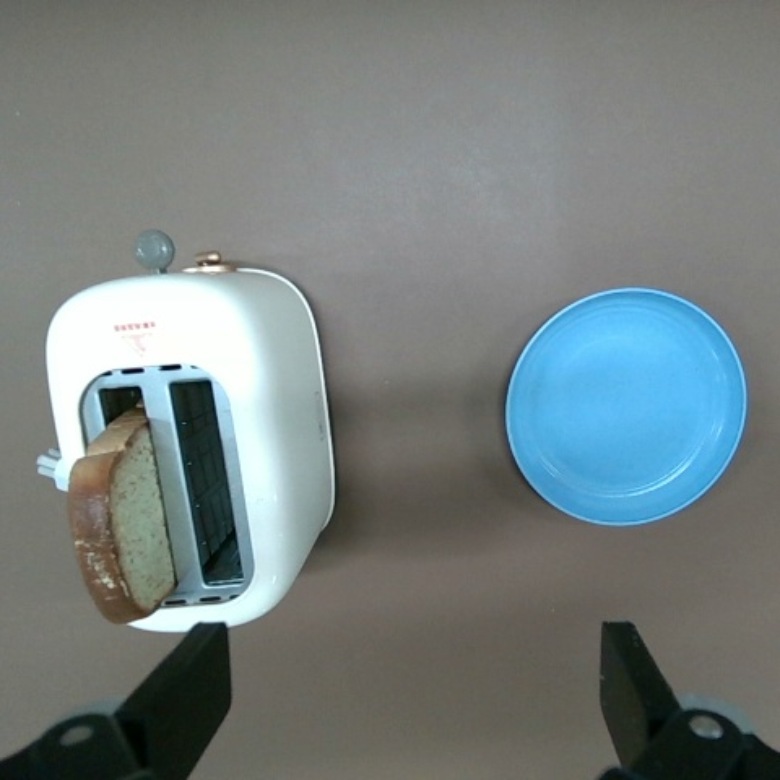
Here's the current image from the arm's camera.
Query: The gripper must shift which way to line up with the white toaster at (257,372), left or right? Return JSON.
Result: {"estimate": "left"}
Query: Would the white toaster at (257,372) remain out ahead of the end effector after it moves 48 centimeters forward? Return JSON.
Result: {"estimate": false}
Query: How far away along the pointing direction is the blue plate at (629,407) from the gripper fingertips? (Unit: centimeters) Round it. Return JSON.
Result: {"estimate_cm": 37}
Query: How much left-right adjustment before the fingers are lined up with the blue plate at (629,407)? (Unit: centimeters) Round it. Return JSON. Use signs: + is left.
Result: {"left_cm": -16}
